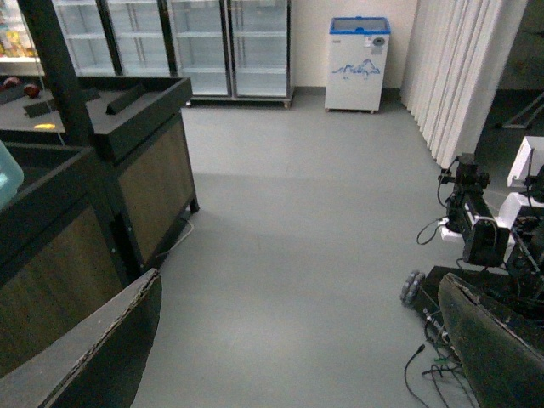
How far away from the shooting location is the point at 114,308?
0.08 m

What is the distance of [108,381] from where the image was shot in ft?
0.24

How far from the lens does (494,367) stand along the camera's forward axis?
0.08m

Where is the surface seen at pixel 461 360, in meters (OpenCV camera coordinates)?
(0.051, 0.042, 0.091)

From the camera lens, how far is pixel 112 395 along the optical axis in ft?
0.25

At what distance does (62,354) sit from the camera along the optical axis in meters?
0.07

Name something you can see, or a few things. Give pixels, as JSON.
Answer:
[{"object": "dark display stand", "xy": [127, 127]}]

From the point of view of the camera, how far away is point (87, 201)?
3.092 feet

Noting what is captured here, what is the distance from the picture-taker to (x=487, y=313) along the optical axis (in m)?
0.08

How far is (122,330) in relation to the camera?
0.253 feet

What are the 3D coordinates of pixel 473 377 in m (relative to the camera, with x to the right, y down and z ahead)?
(0.051, 0.043, 0.085)
